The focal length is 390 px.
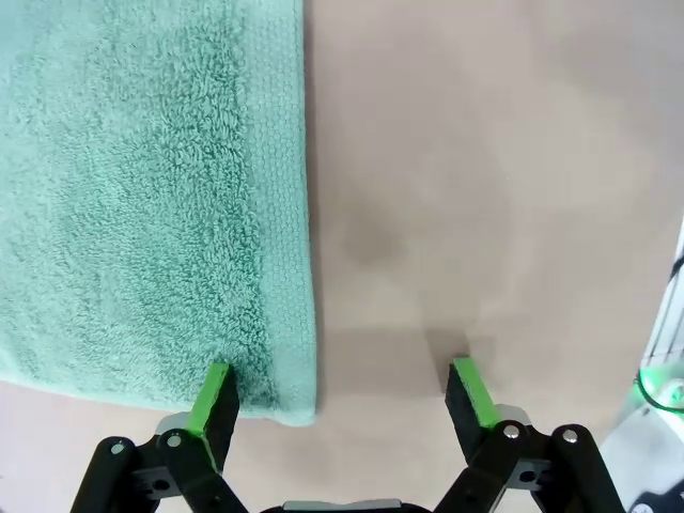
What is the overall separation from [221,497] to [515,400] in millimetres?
128

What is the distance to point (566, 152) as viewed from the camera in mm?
110

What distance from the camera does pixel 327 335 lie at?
13.8cm

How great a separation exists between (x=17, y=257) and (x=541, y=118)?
0.709 ft

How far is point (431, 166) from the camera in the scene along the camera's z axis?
114mm

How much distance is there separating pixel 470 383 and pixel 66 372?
18.4cm

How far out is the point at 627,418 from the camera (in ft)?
1.033

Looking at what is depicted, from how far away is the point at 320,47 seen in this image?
0.102 meters

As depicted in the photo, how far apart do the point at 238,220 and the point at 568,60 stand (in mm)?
121

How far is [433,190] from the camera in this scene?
0.117m

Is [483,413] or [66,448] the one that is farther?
[66,448]

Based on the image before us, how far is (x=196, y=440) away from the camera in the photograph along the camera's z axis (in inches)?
3.69

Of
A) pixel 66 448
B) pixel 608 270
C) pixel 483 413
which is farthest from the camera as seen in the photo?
pixel 66 448

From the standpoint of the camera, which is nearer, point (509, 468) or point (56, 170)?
point (509, 468)

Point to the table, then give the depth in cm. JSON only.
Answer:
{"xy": [493, 160], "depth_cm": 11.3}

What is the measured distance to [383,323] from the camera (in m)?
0.136

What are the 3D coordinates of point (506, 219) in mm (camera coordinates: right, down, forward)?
(55, -15, 120)

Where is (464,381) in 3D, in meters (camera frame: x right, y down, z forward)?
(0.041, 0.039, 0.120)
